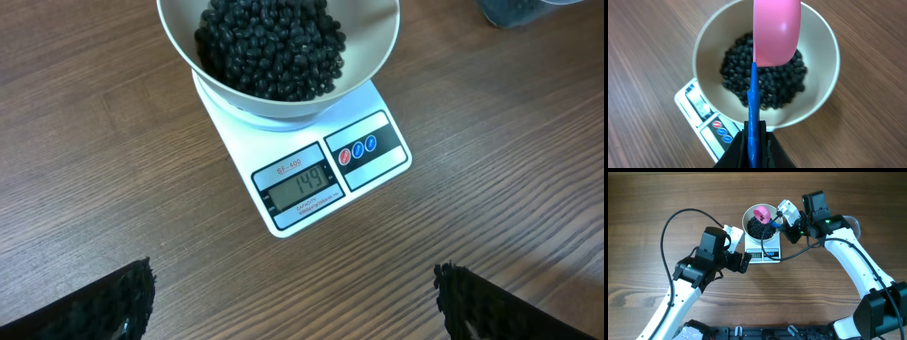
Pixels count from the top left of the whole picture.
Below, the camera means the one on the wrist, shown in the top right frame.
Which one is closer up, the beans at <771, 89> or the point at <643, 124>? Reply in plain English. Of the point at <643, 124> and the beans at <771, 89>, the one nearer the lens is the beans at <771, 89>.
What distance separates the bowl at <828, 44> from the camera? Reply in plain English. Seen from the camera, the bowl at <828, 44> lies at a depth of 18.0 centimeters.
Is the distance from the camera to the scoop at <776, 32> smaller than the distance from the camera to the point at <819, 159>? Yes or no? yes
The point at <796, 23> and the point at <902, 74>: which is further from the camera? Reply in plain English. Of the point at <796, 23> and the point at <902, 74>, the camera is farther from the point at <902, 74>.
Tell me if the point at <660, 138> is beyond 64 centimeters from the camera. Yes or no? no
